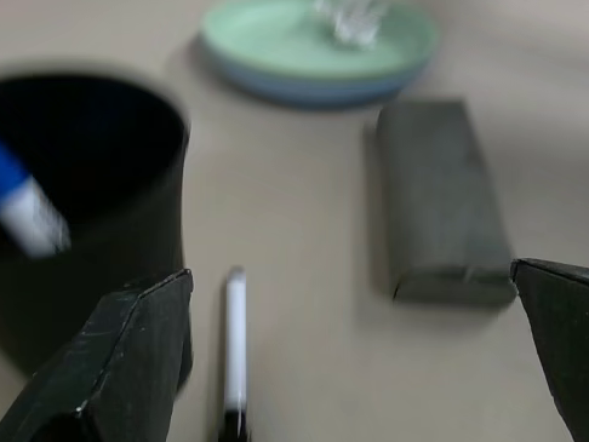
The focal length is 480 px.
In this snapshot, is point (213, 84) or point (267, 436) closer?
point (267, 436)

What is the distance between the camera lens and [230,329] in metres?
0.213

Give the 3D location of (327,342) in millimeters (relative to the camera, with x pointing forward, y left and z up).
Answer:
(215, -15, -55)

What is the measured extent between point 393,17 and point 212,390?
35.6 cm

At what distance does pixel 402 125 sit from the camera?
29.5 centimetres

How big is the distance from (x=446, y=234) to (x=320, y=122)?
131mm

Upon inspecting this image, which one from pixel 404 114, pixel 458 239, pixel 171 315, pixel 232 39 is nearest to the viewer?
pixel 171 315

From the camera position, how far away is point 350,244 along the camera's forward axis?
255mm

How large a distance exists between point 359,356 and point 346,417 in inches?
1.12

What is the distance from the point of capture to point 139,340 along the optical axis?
0.073 m

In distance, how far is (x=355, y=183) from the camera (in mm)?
289

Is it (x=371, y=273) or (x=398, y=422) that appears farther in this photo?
(x=371, y=273)

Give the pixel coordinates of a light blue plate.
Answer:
(280,82)

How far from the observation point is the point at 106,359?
0.211 ft

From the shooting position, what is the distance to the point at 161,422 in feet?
0.268

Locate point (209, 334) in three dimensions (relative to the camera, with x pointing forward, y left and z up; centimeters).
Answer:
(21.6, 3.9, -5.2)

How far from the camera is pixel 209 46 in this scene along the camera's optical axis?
0.364m

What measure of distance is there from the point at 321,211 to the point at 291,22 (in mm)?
228
